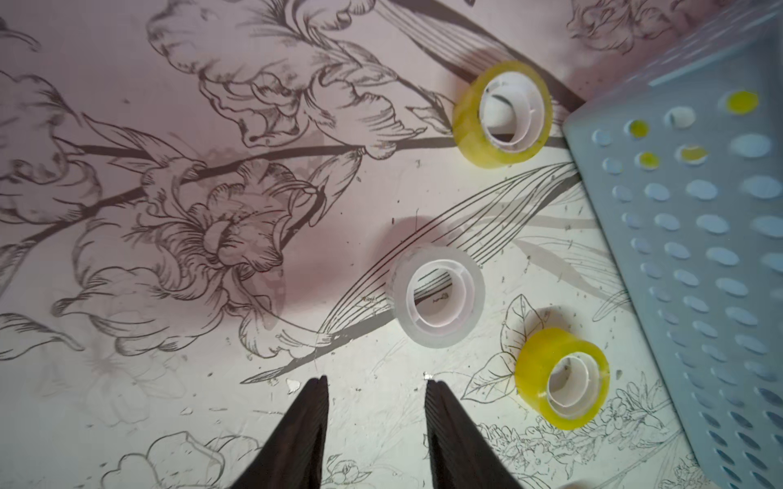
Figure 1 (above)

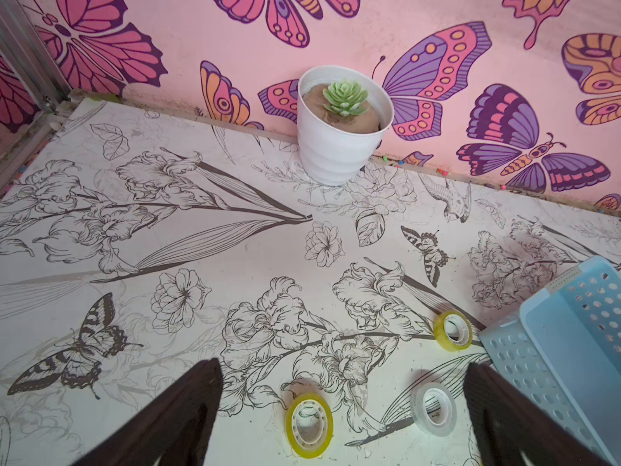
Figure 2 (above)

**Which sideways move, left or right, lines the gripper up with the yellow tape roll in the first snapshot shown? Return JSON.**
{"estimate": "right"}

